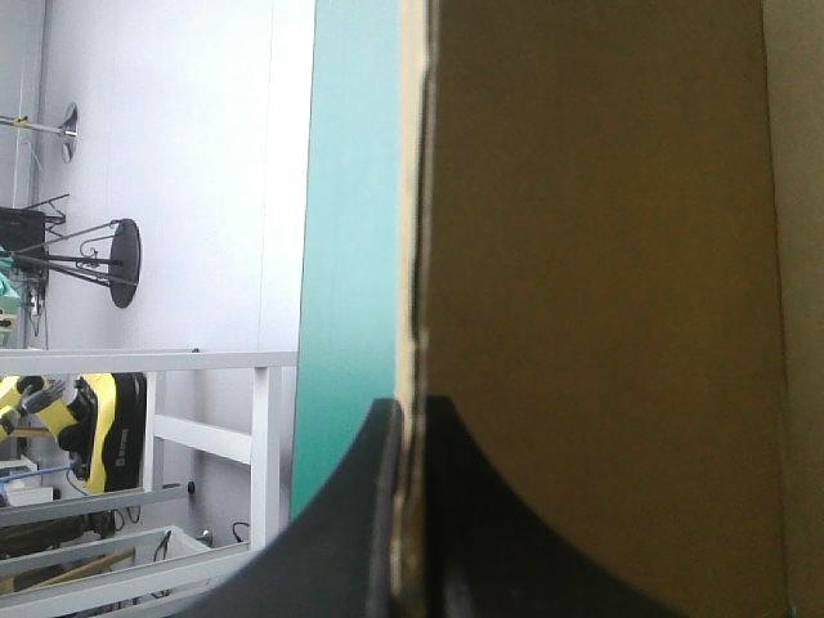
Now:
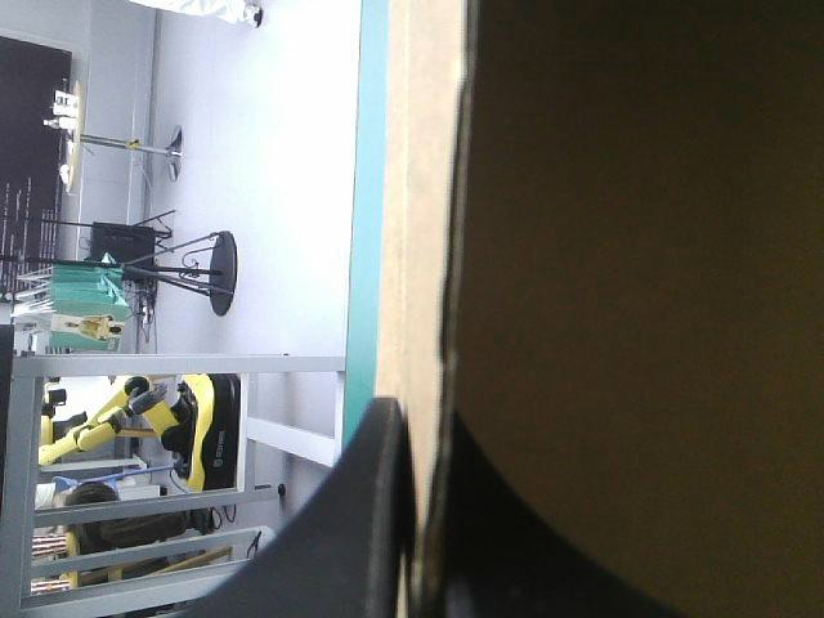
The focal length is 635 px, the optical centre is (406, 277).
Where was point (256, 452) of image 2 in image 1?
[164, 450]
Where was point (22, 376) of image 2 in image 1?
out of view
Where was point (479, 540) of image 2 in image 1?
on the gripper
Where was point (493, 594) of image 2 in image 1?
on the gripper
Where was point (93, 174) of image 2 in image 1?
out of view
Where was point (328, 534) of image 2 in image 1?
on the gripper
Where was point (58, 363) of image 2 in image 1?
out of view
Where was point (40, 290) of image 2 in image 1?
out of view
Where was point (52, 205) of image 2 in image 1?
out of view
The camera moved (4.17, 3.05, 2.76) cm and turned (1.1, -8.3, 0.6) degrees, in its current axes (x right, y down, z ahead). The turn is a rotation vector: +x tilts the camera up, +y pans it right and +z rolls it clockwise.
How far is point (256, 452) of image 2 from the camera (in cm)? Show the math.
Match in image 1: (164, 450)
Lens distortion: small
Corrected for the turn = (164, 450) rotated by (-1.1, 8.3, -0.6) degrees = (265, 457)
Parallax in x = 265 - 256 = 9 px, too small to triangulate
Estimated depth: about 327.5 cm
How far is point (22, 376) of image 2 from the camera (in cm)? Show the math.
Match in image 1: out of view, so can't triangulate
Estimated depth: about 153.0 cm
